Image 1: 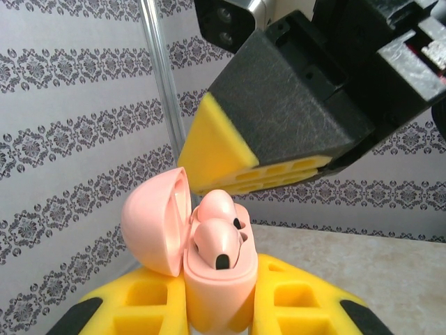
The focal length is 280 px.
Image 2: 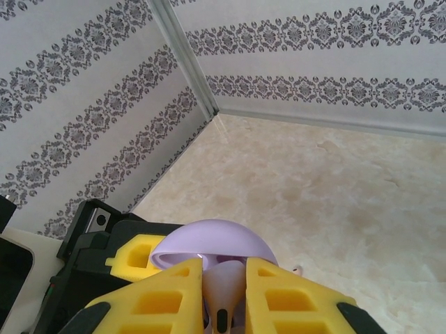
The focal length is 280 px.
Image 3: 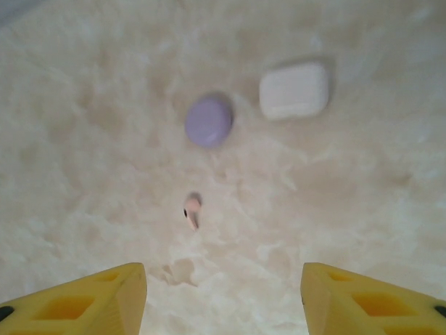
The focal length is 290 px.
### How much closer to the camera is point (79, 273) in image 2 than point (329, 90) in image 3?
0.120 m

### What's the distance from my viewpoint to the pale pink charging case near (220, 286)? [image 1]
approximately 0.064 m

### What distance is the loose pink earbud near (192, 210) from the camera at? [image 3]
approximately 0.288 m

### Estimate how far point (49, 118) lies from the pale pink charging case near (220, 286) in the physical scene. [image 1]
approximately 0.578 m

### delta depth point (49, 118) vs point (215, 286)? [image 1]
approximately 0.460 m

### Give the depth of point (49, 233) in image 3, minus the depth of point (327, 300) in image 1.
0.337 m

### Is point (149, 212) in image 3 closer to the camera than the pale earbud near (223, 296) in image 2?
no

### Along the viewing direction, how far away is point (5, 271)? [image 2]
approximately 0.098 m

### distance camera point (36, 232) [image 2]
approximately 0.599 m

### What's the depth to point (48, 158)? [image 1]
approximately 0.524 m

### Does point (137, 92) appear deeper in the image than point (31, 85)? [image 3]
no

